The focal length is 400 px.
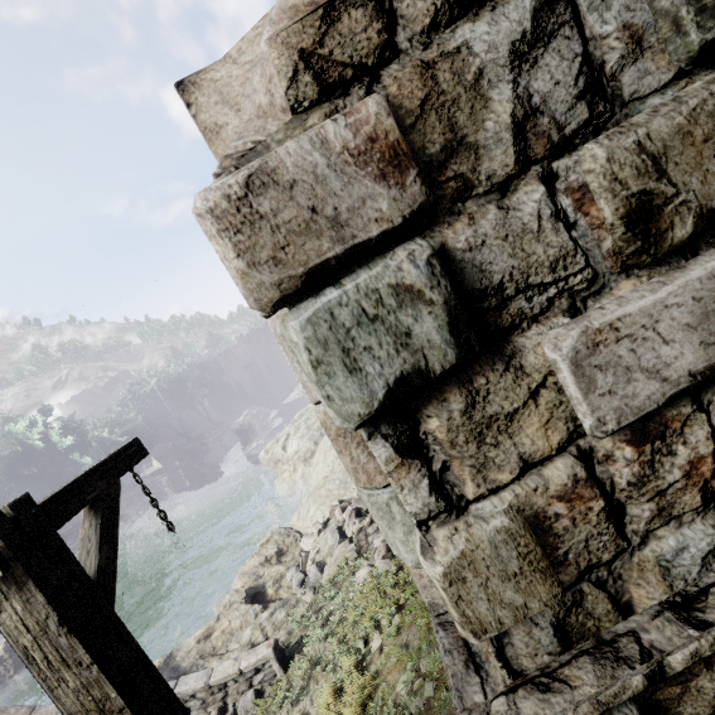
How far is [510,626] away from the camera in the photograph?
1.98 meters

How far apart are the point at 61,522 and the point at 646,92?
3.74m

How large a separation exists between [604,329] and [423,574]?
197 cm

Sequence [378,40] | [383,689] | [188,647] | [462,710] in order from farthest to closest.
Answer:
1. [188,647]
2. [383,689]
3. [462,710]
4. [378,40]

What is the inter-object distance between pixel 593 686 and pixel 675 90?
2642 mm

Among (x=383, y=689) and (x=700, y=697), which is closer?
(x=700, y=697)

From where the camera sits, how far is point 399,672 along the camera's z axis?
581 cm

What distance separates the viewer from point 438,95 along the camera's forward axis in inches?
62.8

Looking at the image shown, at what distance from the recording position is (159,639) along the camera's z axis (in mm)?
15283

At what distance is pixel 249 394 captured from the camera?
76.1 metres

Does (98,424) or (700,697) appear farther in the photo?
(98,424)

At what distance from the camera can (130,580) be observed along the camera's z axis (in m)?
21.5

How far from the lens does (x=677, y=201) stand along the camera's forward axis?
1631mm

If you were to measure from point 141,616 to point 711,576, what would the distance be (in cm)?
2211

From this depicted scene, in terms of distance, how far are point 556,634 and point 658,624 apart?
1.53ft

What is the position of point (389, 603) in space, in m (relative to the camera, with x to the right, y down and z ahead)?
(0.53, 4.02, 6.83)

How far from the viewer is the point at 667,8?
152 cm

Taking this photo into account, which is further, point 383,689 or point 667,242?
point 383,689

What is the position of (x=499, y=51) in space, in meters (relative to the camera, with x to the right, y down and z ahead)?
(0.58, -1.25, 1.57)

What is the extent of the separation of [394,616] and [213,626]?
6171mm

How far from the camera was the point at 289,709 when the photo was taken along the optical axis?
7.15 metres

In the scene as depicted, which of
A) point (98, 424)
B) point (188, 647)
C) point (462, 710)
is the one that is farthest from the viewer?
point (98, 424)

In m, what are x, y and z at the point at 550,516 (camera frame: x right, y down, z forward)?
(0.92, 0.75, 1.93)
